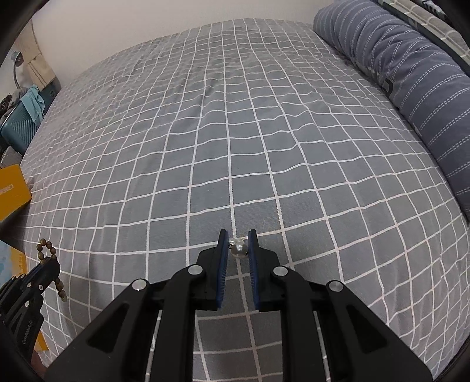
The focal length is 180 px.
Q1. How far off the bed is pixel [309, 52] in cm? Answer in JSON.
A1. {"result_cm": 2.3}

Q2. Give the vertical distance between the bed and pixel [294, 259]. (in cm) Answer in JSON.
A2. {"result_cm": 0.0}

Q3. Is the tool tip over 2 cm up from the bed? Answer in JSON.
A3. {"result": true}

